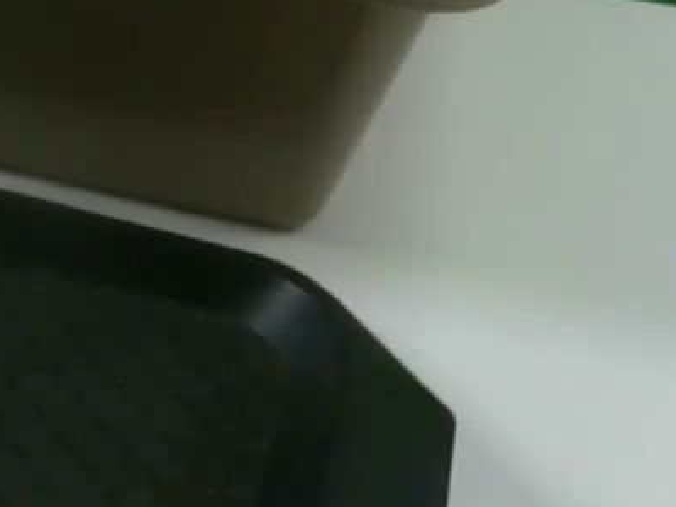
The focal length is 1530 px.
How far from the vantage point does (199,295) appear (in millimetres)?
377

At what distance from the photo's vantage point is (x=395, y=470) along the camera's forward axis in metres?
0.32

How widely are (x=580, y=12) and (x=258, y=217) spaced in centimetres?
22.8

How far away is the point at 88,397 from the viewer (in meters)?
0.34

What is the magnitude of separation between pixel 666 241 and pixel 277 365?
0.483 feet

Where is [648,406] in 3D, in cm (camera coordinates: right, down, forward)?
(7.8, 3.8, 38.1)

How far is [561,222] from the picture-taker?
45.3cm

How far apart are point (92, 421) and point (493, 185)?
17.3 cm

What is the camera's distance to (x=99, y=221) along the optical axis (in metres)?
0.38

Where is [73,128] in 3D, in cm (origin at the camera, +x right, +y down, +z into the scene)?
(-6.7, -3.2, 40.2)

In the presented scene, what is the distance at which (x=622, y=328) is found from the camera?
1.342 feet

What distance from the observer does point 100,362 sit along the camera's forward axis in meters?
0.35

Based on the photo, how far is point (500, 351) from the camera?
1.284 feet

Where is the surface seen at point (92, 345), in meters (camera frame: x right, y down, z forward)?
(-0.057, 0.021, 0.358)

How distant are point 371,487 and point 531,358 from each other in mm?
88

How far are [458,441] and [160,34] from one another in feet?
0.40

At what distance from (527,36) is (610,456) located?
243 mm

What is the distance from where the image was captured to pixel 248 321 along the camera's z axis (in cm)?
37.3
